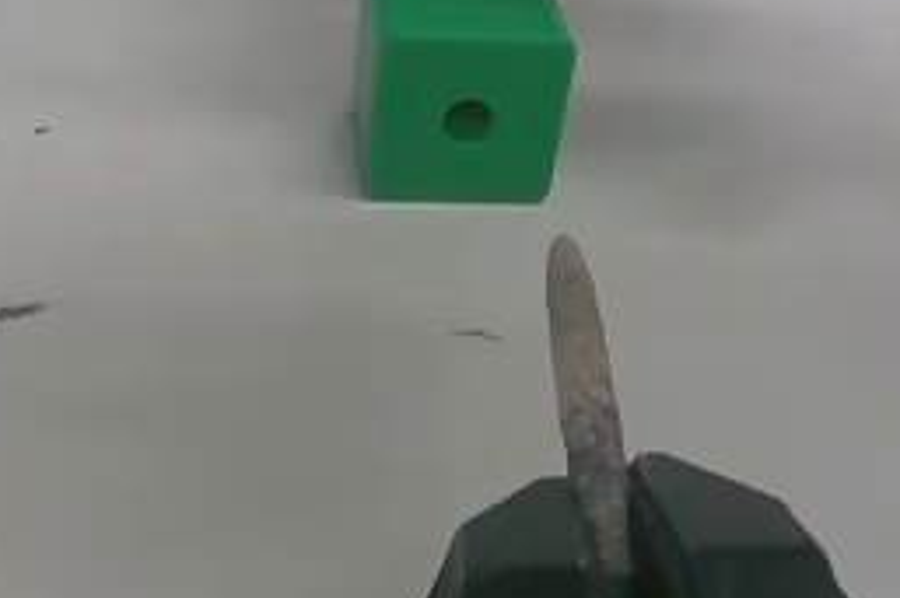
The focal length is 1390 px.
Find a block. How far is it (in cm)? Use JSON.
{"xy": [467, 78], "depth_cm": 19.9}
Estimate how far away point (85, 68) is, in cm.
22.8
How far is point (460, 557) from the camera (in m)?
0.08
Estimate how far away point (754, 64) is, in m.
0.26
